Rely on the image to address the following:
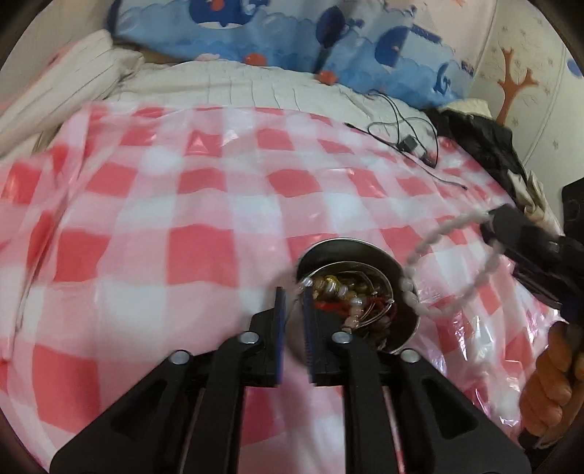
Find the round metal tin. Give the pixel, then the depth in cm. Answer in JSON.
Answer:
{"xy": [403, 330], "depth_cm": 13.3}

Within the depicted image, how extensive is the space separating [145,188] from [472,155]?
0.850 meters

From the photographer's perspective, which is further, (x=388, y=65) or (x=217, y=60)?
(x=388, y=65)

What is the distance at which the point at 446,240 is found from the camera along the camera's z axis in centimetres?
24.9

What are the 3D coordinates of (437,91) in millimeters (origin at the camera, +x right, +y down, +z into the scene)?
(748, -743, 773)

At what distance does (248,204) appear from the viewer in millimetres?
223

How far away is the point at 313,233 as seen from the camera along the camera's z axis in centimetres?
22.4

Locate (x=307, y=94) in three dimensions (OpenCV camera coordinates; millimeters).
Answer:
(47, -391, 526)

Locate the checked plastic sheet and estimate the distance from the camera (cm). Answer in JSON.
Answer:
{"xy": [204, 255], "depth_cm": 15.8}

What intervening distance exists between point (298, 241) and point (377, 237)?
3.68 inches

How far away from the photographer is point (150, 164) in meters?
0.230

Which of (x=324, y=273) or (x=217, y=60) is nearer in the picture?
(x=324, y=273)

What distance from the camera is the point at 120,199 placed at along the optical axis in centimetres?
17.8

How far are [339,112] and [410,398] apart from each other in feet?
2.024

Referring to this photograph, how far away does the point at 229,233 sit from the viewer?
0.608 feet

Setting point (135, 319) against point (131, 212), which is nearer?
point (135, 319)

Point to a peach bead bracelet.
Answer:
[352,308]

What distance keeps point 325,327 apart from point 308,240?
5.24 inches

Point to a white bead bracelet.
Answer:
[453, 272]

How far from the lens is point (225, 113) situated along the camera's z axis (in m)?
0.329

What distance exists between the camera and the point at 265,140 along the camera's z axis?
0.323 metres
